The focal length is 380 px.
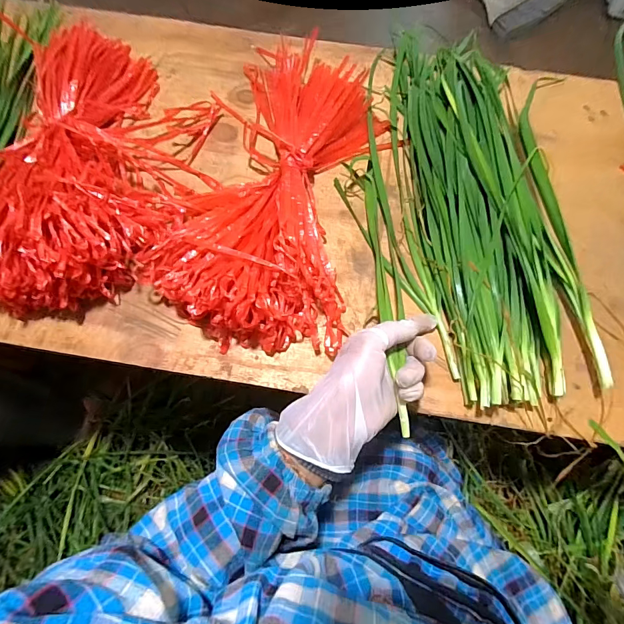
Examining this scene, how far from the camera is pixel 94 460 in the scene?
0.794 metres

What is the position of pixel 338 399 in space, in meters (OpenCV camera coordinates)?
(0.020, 0.065, 0.285)

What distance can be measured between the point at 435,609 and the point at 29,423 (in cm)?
75.4

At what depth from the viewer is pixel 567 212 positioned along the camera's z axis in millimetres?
442

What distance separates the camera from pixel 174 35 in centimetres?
51.2

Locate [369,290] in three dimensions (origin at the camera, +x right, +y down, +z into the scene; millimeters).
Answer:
(59, -22, 392)

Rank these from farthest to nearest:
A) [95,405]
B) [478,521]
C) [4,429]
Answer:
[95,405] > [4,429] > [478,521]

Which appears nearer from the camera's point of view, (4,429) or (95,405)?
(4,429)

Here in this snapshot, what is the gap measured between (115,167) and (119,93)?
0.385 feet

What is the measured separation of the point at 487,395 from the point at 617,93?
1.423 feet

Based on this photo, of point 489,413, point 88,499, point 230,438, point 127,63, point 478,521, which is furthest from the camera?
point 88,499

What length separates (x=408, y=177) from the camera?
0.436m

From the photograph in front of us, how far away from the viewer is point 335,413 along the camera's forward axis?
0.932 feet

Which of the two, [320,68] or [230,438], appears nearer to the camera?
[230,438]

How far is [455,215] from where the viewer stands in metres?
0.394

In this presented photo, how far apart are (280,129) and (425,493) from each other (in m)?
0.407

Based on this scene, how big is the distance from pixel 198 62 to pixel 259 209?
26.7 centimetres

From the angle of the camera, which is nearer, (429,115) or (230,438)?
(230,438)

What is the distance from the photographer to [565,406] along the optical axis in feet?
1.181

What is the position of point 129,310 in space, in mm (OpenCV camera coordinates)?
(-182, -2, 384)

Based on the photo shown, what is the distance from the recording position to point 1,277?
1.085 feet

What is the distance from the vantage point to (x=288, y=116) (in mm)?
418

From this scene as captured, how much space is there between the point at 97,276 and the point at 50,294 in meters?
0.041
